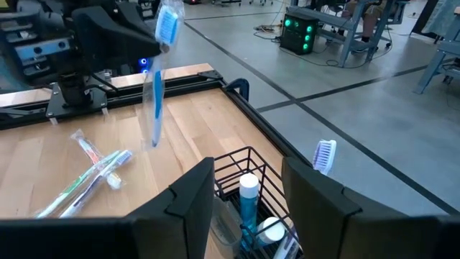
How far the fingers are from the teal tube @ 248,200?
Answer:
I estimate 18.6 cm.
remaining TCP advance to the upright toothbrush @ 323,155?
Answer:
Around 10.6 cm to go.
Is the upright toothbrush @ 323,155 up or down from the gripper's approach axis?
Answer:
The gripper should go down.
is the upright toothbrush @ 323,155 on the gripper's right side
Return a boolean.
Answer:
True
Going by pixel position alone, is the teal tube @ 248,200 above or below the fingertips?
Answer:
In the picture, the teal tube @ 248,200 is below the fingertips.
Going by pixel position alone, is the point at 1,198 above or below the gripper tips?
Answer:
The point at 1,198 appears below the gripper tips in the photo.
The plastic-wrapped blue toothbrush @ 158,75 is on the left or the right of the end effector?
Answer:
I'd say left.
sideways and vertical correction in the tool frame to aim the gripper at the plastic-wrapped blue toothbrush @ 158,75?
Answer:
It's 8.3 cm left and 2.1 cm up.
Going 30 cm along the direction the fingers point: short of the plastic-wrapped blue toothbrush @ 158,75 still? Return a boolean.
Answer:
False
